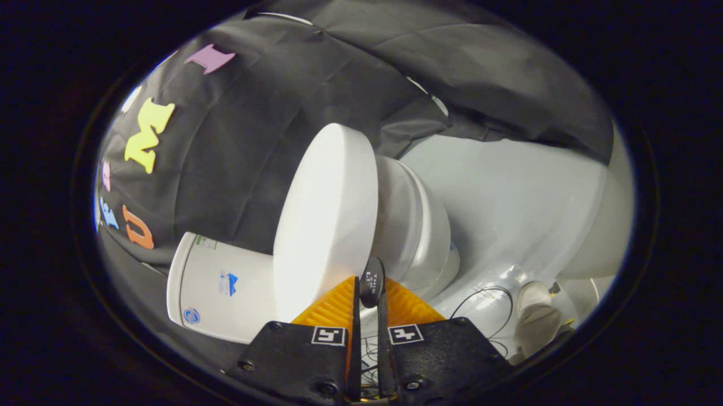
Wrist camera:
the glossy white floor at pixel <508, 203> camera depth (centimeters) = 44.8
pixel <297, 86> camera depth (centimeters) = 59.3
pixel <255, 104> camera depth (centimeters) = 56.3
